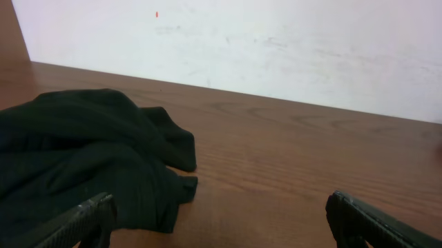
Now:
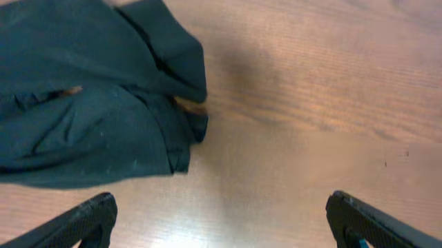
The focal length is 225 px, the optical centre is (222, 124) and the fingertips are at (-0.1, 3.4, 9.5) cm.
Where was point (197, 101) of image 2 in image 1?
[187, 170]
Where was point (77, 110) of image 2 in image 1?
[74, 158]
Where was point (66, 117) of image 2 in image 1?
[60, 165]
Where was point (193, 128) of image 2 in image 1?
[184, 185]
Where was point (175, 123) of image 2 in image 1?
[167, 180]
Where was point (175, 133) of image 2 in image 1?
[166, 188]
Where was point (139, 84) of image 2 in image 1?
[140, 141]
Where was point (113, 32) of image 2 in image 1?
[128, 108]
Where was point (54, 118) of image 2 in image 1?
[45, 166]
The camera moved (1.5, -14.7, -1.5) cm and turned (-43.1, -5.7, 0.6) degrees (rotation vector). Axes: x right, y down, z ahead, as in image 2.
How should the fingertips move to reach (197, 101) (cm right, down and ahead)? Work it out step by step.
Same point in image 1: (187, 170)
Lens distortion: small
With the camera's turn undone = (187, 170) rotated by (43.1, 5.7, -0.6) degrees = (207, -13)
Disparity in y = -13 - 101 = -114 px
Pixels from centre = -13 - 124 = -137 px
Depth = (focal length × move down - pixels from centre × move ahead) / disparity = (225 × (-14.7) - (-137) × (-1.5)) / (-114) = (-3307.5 - 205.5) / (-114) = -3513 / (-114) = 30.8 cm
Right of the camera = (x - centre x) × depth / focal length = (197 - 222) × 30.8 / 225 = -3.4 cm
Down from the camera = (y - centre y) × depth / focal length = (101 - 124) × 30.8 / 225 = -3.1 cm
From the fingertips = (right, down, depth) - fingertips = (-3.4, -3.1, 30.8) - (-0.1, 3.4, 9.5) = (-3.3, -6.5, 21.3) cm
Is that point where the fingertips would close? no
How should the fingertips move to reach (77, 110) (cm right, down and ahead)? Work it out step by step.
Same point in image 1: (74, 158)
Lens distortion: small
With the camera's turn undone = (74, 158) rotated by (43.1, 5.7, -0.6) degrees = (80, -25)
Disparity in y = -25 - 110 = -135 px
Pixels from centre = -25 - 124 = -149 px
Depth = (focal length × move down - pixels from centre × move ahead) / disparity = (225 × (-14.7) - (-149) × (-1.5)) / (-135) = (-3307.5 - 223.5) / (-135) = -3531 / (-135) = 26.2 cm
Right of the camera ≈ -17.2 cm
Down from the camera ≈ -1.6 cm
From the fingertips = (right, down, depth) - fingertips = (-17.2, -1.6, 26.2) - (-0.1, 3.4, 9.5) = (-17.1, -5.0, 16.7) cm
Is that point where the fingertips would close? no
